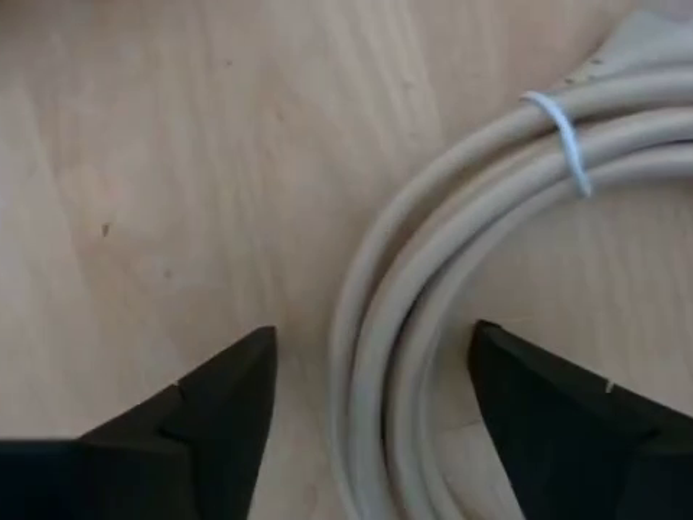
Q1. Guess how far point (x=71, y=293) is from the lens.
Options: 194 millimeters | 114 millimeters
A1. 114 millimeters

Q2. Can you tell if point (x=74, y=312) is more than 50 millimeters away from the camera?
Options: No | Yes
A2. Yes

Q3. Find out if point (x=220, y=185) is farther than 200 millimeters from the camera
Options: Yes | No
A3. No

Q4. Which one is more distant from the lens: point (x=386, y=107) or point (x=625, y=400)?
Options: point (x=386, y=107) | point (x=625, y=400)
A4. point (x=386, y=107)

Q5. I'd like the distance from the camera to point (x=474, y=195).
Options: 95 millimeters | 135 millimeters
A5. 95 millimeters

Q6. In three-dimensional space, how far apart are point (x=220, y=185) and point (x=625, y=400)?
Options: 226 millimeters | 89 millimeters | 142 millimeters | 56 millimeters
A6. 89 millimeters

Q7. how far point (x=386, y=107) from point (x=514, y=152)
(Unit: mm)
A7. 29 millimeters

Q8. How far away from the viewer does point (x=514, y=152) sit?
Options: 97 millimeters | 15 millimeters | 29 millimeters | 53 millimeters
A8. 97 millimeters

